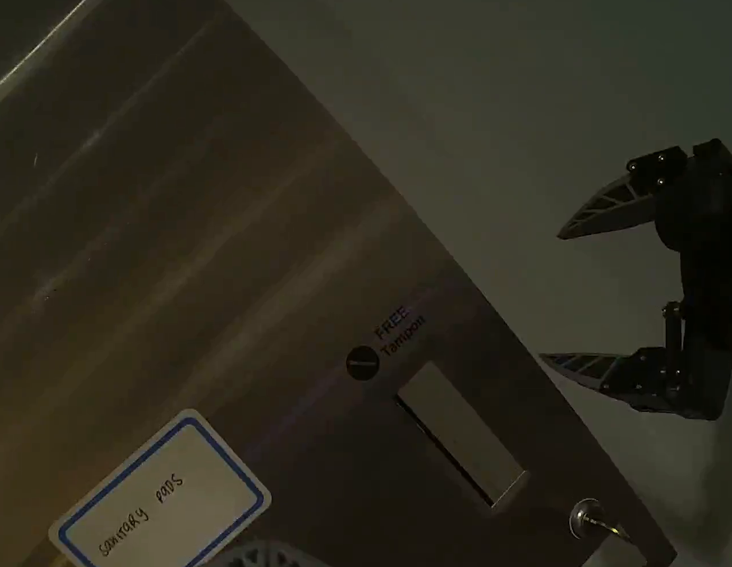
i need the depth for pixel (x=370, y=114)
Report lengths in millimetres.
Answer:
about 581 millimetres
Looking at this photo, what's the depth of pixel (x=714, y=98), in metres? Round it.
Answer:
about 0.50 metres
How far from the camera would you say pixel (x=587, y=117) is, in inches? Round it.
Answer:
about 22 inches
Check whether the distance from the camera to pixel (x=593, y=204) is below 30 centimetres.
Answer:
nope
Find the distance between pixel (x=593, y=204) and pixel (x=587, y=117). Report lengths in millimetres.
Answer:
about 224 millimetres
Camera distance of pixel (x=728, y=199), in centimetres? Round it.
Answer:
about 23 centimetres
